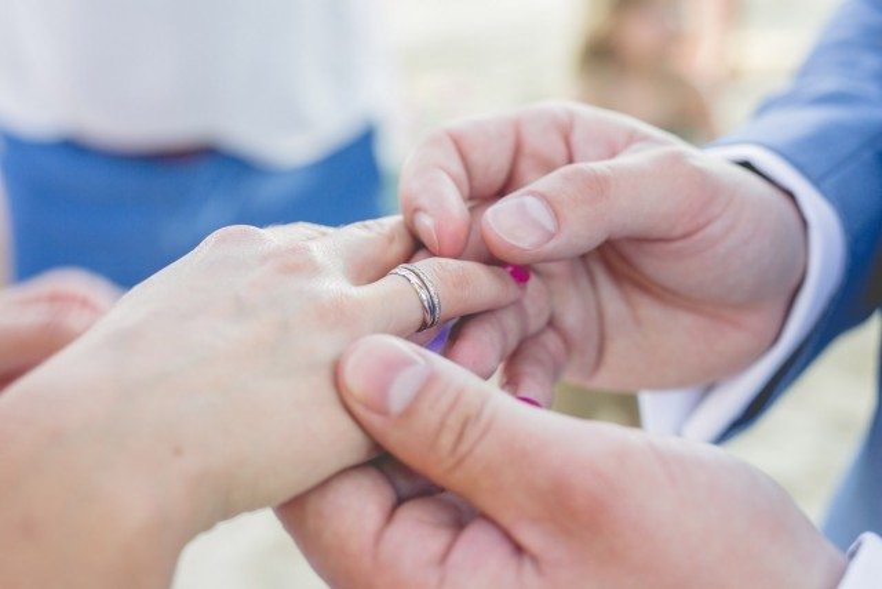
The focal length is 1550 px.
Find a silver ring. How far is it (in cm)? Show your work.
Pixel: (422, 293)
Edge pixels: (407, 264), (437, 323)
Size in pixels = √((437 - 407)² + (323 - 264)²) = 66 px
Physical size ≈ 1.7 cm
Depth = focal length · physical size / size in pixels = 1550 · 1.7 / 66 = 39.9 cm
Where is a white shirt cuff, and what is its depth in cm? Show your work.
Pixel: (797, 327)
Edge pixels: (698, 437), (819, 192)
Size in pixels = √((819 - 698)² + (437 - 192)²) = 273 px
Physical size ≈ 8.3 cm
Depth = focal length · physical size / size in pixels = 1550 · 8.3 / 273 = 47.1 cm
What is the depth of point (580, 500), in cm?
34.2
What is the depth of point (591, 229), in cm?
42.0
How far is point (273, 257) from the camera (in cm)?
38.6
